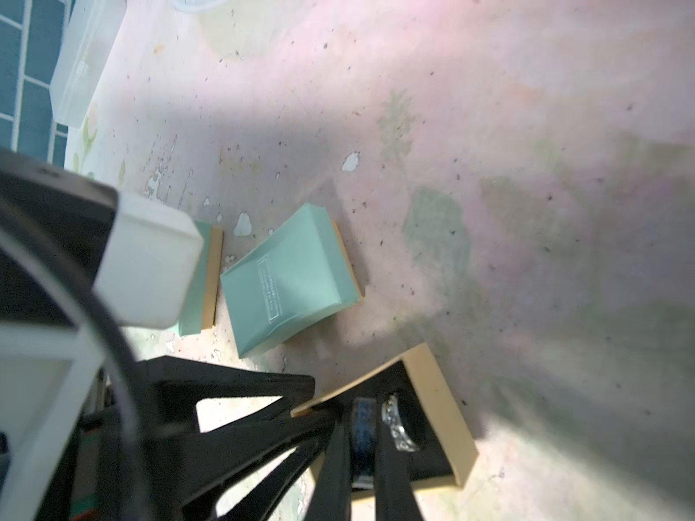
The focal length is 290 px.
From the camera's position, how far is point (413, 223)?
0.146m

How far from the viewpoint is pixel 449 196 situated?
0.137 m

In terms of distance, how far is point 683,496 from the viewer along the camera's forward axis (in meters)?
0.088

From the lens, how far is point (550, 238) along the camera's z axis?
4.45 inches

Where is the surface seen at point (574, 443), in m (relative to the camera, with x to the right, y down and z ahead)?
(0.085, 0.064, 0.105)

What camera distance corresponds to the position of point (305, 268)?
14.7cm

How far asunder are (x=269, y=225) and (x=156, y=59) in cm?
25.0

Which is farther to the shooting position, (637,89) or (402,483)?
(637,89)

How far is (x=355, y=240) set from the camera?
0.165m

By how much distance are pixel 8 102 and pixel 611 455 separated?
75.2 centimetres

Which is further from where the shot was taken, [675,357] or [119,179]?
[119,179]

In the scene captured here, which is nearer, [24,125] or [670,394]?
[670,394]

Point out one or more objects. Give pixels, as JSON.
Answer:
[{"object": "dark ring", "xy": [360, 435]}]

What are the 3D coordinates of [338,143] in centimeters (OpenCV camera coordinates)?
(-0.5, -6.5, 17.6)

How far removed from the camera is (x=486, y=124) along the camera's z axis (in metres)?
0.129

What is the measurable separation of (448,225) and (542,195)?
0.123 ft

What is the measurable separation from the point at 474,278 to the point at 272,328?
10.4cm

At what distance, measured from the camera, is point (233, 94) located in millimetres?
239
